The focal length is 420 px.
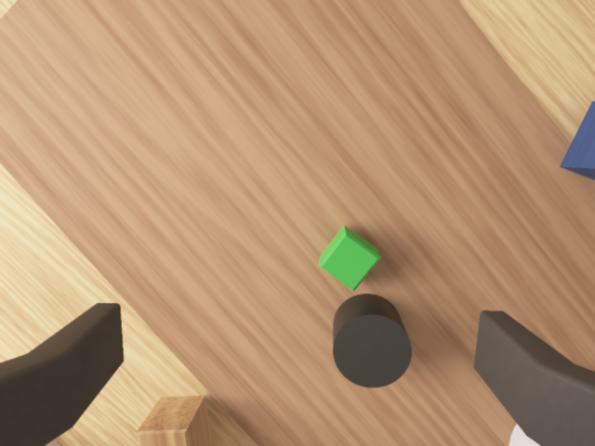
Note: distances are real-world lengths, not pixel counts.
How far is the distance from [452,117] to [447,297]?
10.3 centimetres

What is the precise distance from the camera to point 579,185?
0.23m

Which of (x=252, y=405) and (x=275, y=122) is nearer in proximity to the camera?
(x=275, y=122)

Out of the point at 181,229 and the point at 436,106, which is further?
the point at 181,229

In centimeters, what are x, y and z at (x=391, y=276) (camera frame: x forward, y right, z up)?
(24.6, 5.5, -3.1)

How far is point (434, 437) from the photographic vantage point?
0.26 m

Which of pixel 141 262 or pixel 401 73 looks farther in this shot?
pixel 141 262

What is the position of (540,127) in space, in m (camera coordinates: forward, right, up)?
(0.227, 0.131, 0.052)

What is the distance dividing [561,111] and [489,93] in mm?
40

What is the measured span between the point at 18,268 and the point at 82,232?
0.05 m

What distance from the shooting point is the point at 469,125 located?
0.753ft

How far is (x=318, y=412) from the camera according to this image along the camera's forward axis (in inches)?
10.40

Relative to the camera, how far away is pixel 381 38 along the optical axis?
226 mm

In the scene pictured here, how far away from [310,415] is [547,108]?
0.23 m

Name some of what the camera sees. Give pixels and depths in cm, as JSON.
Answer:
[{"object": "cube", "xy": [349, 258], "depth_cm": 22.3}, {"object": "cylinder", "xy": [370, 341], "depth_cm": 21.9}]

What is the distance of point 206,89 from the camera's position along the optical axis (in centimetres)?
23.8

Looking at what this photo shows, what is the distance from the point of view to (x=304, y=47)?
0.23 meters

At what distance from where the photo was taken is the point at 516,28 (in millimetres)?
221
